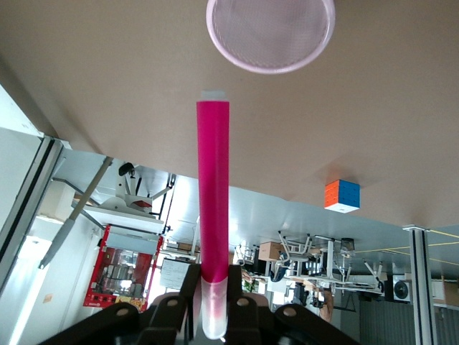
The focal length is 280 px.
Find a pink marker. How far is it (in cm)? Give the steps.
Pixel: (214, 195)
Opposite edges: (199, 219), (228, 219)
Size in pixels = 228 - 199 = 29 px
Real size ~ 1.3 cm
Distance = focal length * real size / size in pixels = 280 * 1.3 / 29 = 12.6 cm
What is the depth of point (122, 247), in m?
2.173
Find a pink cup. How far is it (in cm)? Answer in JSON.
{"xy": [270, 34], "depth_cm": 24.1}
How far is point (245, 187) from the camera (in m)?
0.816
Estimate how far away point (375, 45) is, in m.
0.303
